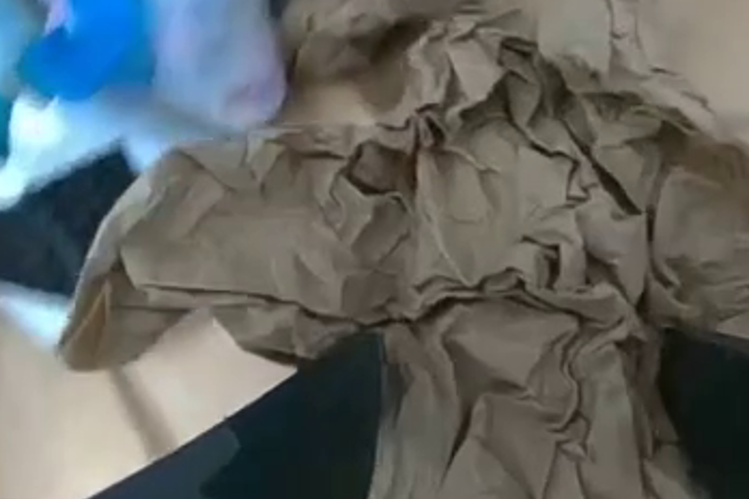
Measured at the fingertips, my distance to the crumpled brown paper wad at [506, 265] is 1.4 cm.
